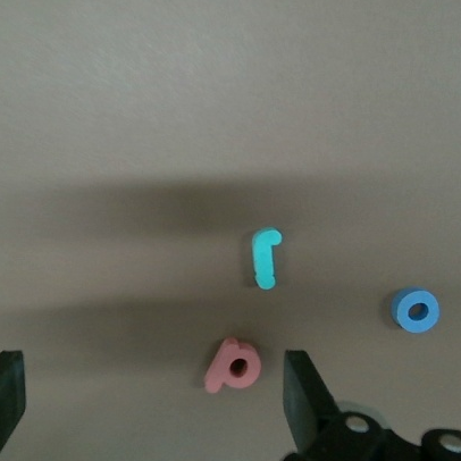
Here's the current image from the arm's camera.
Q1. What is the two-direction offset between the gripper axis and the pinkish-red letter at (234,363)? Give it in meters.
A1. 0.040 to the right and 0.045 down

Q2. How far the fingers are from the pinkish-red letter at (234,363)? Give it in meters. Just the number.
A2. 0.106

